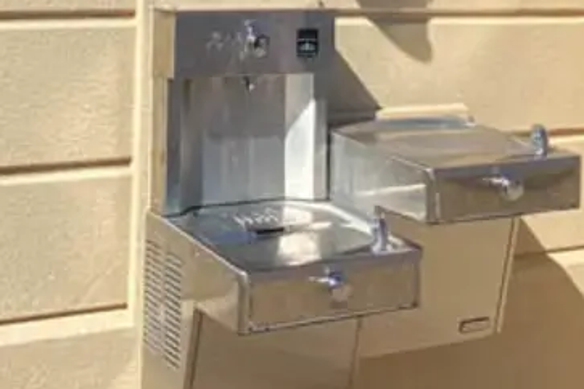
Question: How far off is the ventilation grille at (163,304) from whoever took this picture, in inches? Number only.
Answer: 168.2

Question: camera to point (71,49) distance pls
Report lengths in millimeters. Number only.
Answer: 4272

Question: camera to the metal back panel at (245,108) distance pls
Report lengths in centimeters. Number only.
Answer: 443.5

